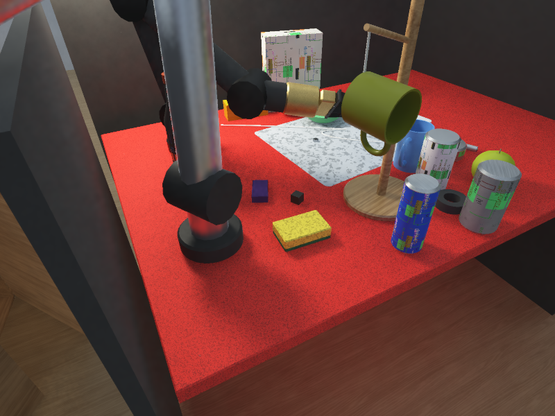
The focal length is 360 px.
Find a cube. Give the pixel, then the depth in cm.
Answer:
(297, 197), 72.3 cm

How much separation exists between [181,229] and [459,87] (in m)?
1.119

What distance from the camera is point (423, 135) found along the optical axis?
764mm

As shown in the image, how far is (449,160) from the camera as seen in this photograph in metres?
0.701

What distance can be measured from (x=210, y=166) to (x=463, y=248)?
1.483 ft

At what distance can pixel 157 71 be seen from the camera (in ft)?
2.609

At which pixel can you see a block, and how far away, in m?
(260,191), 0.743 m

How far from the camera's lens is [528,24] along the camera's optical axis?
3.335ft

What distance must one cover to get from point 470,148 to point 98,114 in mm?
1028

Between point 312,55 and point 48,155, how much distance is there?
2.931ft

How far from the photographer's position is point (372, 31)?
0.486 metres

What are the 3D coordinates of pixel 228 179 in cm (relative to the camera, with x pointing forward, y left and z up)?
(55.0, 7.5, 4.3)

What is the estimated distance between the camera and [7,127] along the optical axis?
206 millimetres

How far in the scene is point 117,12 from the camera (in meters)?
0.722

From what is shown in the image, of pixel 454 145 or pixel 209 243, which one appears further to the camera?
pixel 454 145

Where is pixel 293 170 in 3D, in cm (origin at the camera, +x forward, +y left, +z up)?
(83.8, -3.8, 8.7)

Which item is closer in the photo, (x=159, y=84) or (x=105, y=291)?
(x=105, y=291)

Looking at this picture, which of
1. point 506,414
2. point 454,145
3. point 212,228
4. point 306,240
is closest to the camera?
point 212,228

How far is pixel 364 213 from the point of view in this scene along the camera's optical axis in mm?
691
